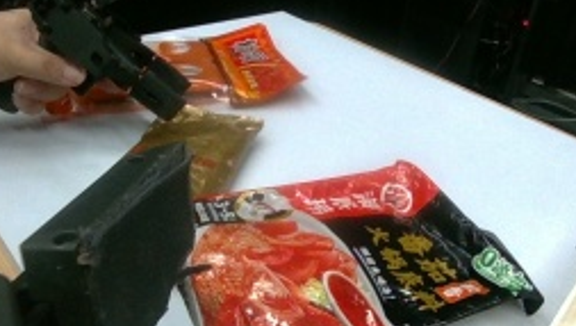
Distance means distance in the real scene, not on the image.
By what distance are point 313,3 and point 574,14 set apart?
1.166 meters

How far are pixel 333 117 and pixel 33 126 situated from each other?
0.279m

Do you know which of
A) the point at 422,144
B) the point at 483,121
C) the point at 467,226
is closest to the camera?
the point at 467,226

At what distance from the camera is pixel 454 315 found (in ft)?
0.899

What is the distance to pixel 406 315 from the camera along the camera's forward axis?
0.897ft

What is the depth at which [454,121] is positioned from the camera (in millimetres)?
525

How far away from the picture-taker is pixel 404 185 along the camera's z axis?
37.9 centimetres

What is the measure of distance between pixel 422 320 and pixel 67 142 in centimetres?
33.1

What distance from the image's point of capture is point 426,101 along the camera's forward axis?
1.849 feet

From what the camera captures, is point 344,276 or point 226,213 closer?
point 344,276

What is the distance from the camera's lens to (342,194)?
36.8 centimetres

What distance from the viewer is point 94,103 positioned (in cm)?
48.3

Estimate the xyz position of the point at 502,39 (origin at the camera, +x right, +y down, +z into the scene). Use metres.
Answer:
(0.847, -0.485, 1.864)

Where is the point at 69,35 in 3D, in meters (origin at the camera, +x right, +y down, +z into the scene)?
(-0.159, -0.094, 0.377)

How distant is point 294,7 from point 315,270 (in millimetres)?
1559

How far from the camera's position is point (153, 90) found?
399 mm

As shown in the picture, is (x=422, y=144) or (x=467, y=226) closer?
(x=467, y=226)
